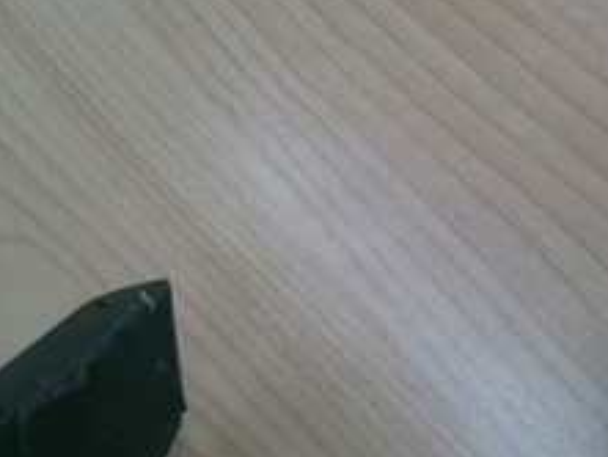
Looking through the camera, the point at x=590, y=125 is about 0.134 m away.
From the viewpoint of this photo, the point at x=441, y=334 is 0.113 m away.
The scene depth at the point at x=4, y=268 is 0.133 m.
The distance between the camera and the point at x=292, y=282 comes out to 0.123 m.
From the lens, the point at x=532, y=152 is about 0.132 m away.
